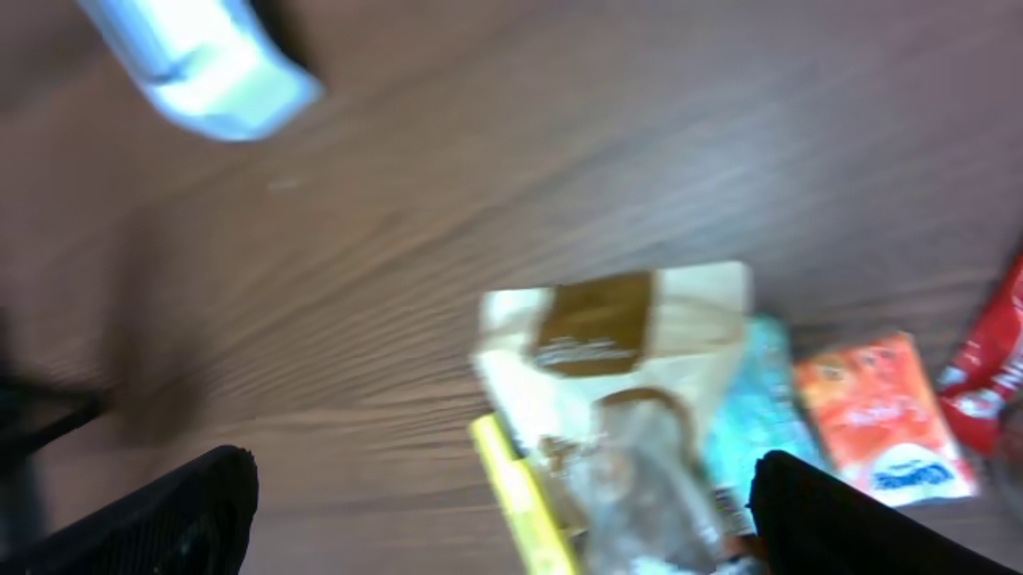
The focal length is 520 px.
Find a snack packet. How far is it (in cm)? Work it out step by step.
Position in the image: (860, 384)
Edges: (847, 349), (916, 500)
Size in the image = sqrt((916 - 847)^2 + (500 - 349)^2) = 166 px
Physical size: about 7.3 cm
Depth = focal length * physical size / size in the image = 520 * 7.3 / 166 = 22.9 cm
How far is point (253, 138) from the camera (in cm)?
40.5
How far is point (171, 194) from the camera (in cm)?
45.2
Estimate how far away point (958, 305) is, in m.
0.243
